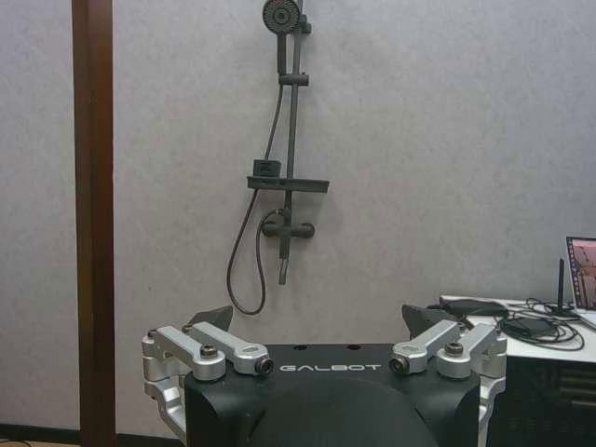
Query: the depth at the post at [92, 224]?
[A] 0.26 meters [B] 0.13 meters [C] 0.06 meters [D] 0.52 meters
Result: [D]
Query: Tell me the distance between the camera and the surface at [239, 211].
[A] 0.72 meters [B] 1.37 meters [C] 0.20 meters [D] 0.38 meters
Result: [B]
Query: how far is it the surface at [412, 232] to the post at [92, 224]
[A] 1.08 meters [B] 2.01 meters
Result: [A]
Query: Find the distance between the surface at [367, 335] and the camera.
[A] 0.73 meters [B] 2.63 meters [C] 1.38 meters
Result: [C]
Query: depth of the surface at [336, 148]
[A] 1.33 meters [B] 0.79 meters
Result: [A]
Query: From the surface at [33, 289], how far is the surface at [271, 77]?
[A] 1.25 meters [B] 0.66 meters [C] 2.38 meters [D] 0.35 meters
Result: [A]
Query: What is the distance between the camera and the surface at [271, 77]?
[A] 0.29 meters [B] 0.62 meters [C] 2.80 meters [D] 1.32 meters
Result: [D]
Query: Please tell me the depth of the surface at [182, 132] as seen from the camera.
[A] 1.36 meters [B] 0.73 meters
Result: [A]
